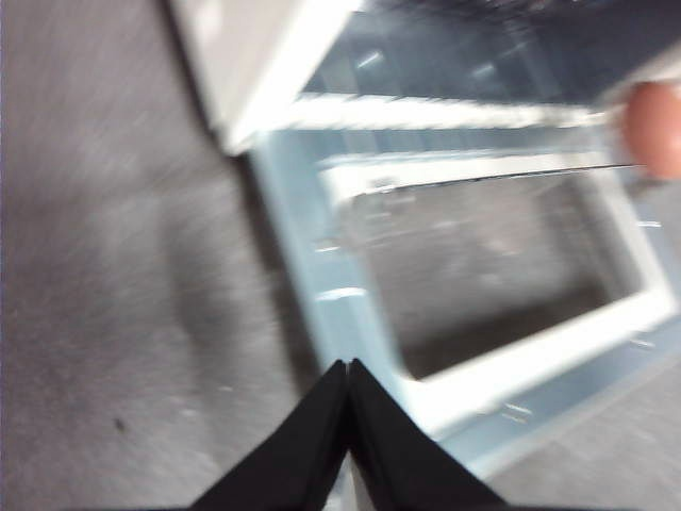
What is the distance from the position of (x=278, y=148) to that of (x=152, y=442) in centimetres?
13.2

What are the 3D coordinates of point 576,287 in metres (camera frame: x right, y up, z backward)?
(0.163, -0.023, -0.348)

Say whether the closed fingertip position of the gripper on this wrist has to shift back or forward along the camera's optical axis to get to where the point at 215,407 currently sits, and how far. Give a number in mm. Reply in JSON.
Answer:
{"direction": "forward", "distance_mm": 77}

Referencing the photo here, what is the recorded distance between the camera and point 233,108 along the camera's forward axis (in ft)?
0.645

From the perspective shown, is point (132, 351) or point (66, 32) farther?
point (66, 32)

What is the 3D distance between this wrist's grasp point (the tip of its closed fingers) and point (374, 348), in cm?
7.7

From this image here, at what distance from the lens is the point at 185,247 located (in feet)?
0.718

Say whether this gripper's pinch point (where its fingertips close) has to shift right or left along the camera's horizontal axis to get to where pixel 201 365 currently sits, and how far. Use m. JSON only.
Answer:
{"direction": "left", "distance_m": 0.063}

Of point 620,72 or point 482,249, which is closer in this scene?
point 482,249

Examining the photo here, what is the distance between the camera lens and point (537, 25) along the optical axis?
38.4 cm

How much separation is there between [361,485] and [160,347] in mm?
129

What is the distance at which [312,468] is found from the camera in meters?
0.077

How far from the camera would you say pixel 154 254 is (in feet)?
0.693

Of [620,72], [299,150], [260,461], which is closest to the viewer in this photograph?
[260,461]

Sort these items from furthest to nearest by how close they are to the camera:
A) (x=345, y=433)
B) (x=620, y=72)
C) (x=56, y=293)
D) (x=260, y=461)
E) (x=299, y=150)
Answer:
(x=620, y=72) > (x=299, y=150) > (x=56, y=293) > (x=345, y=433) > (x=260, y=461)

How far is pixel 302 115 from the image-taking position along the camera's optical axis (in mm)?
220

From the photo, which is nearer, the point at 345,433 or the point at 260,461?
the point at 260,461

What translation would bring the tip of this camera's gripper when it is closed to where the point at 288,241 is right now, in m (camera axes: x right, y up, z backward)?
(-0.026, 0.036, -0.081)

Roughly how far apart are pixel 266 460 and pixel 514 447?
167mm

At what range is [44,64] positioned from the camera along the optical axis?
21.9cm

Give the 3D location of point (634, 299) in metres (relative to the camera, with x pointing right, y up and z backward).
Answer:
(0.183, -0.028, -0.311)

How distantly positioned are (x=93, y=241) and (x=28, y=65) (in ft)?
0.288

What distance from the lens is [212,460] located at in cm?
19.3

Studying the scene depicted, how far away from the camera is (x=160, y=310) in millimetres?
204

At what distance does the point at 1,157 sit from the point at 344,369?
0.175 m

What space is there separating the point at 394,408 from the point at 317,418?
15 millimetres

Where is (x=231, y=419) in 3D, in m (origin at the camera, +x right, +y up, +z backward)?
(-0.049, -0.068, -0.202)
